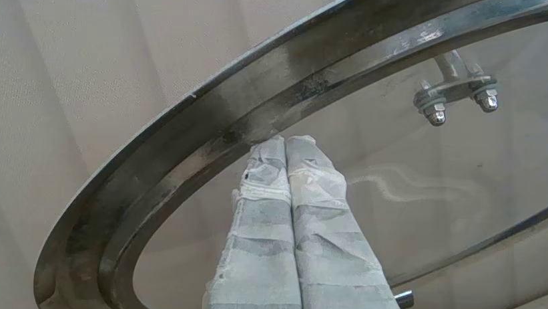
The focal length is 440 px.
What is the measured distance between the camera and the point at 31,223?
34.0 cm

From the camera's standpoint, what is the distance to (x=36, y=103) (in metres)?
0.321

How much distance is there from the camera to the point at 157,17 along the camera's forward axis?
32.6 cm

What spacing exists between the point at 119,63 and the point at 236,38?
9.2cm

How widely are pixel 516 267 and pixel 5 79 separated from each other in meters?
0.533

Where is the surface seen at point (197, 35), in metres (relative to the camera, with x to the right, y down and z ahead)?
(-0.060, -0.091, 0.337)

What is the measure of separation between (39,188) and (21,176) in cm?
1.6

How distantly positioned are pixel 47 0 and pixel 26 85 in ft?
0.208

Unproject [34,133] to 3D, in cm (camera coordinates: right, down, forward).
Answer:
(-18.5, -1.6, 32.5)

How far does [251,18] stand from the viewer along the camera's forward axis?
13.53 inches

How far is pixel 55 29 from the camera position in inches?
12.24

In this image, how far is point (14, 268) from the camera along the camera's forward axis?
34.5 centimetres

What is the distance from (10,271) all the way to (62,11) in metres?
0.214

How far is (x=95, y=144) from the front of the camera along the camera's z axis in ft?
1.109

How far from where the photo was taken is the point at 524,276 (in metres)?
0.499

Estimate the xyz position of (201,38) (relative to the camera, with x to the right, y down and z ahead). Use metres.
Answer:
(-0.056, -0.089, 0.338)

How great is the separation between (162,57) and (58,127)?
0.098 meters

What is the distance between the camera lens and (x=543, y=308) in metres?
0.493
